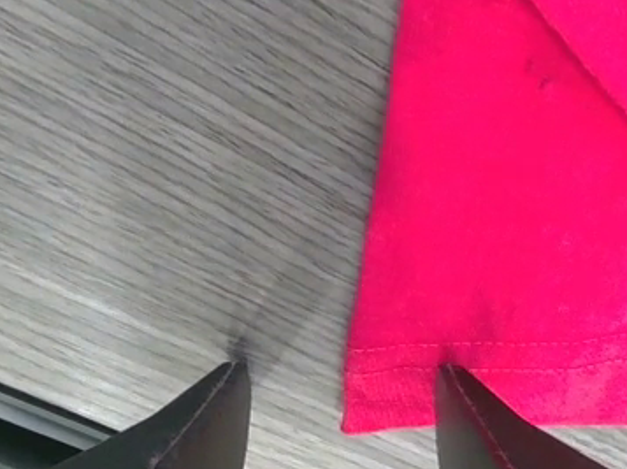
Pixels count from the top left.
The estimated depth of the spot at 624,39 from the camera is 11.3 cm.
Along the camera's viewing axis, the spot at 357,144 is 12.8 cm out.
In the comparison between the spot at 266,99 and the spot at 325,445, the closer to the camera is the spot at 266,99.
